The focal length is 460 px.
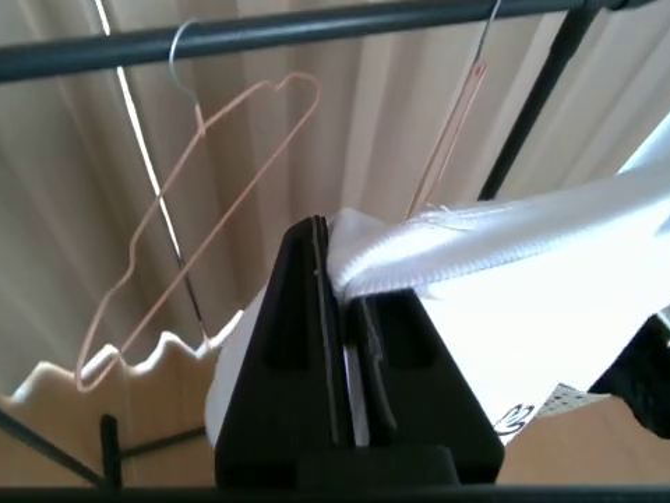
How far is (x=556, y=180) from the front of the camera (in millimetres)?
1444

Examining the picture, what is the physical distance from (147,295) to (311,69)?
72.3 centimetres

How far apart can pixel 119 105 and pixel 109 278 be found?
1.594ft

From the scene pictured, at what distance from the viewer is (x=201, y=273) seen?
1125 mm

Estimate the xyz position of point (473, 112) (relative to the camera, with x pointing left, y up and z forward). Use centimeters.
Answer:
(-31.5, 32.0, 107.4)

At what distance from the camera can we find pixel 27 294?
38.11 inches

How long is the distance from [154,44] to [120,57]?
24 millimetres

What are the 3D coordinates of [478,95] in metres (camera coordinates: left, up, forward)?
(-0.313, 0.345, 1.034)

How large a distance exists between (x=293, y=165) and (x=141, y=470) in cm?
91.4

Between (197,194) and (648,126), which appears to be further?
(648,126)

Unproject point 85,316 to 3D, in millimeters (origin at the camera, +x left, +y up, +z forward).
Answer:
(638, -166, 1117)

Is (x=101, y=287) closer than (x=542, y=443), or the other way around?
(x=101, y=287)

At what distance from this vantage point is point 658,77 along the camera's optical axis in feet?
3.956

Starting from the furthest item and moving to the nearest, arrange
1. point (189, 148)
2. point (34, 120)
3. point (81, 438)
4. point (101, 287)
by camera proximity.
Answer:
point (81, 438) → point (101, 287) → point (189, 148) → point (34, 120)

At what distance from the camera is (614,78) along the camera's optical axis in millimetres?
1138

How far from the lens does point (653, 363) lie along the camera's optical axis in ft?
3.688

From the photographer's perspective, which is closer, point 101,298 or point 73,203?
point 73,203

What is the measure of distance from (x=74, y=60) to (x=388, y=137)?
0.860 m

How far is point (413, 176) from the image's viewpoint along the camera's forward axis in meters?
1.171

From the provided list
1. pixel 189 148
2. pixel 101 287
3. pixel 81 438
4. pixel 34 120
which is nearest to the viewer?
pixel 34 120

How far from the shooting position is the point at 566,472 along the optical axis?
1323 mm

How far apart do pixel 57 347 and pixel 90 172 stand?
0.611m

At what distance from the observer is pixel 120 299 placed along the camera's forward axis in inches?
43.35
